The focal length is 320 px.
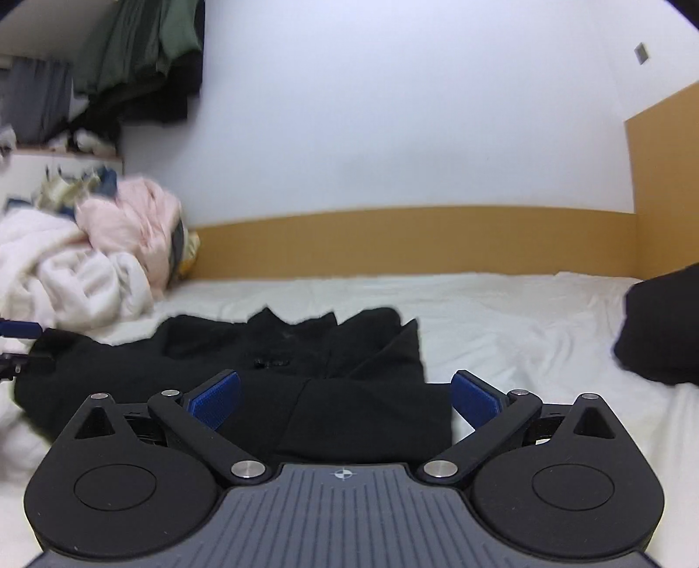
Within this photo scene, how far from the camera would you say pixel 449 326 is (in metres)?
0.54

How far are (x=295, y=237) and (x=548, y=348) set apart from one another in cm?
83.4

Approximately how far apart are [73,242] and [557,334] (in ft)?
3.35

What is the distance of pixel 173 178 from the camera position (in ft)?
3.80

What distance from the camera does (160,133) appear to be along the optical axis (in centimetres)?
113.0

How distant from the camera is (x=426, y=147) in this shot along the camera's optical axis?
88.1 cm

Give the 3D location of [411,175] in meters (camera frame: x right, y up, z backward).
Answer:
(0.184, 0.356, -0.915)

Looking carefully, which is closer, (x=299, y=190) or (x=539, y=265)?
(x=539, y=265)

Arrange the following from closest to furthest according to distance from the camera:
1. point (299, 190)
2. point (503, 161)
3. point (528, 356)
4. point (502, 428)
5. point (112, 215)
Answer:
point (502, 428), point (528, 356), point (112, 215), point (503, 161), point (299, 190)

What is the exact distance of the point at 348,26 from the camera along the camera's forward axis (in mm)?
840

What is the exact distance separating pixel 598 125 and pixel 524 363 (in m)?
0.88

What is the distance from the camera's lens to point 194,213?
116.0 cm

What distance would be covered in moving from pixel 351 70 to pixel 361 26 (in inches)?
7.33

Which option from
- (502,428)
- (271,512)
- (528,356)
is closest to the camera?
(271,512)

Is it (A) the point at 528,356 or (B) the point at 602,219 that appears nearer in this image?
(A) the point at 528,356

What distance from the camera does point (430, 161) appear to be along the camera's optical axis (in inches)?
34.98

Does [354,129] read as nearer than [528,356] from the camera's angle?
No

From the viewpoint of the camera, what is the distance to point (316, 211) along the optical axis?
3.314 ft

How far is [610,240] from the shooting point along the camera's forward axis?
742 millimetres

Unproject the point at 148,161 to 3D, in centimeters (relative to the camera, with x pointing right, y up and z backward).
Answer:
(-89.1, 59.6, -117.6)

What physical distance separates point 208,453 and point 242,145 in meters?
1.19

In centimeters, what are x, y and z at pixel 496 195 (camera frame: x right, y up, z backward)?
(42.5, 29.0, -85.3)

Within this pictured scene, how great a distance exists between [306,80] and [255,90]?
0.664ft
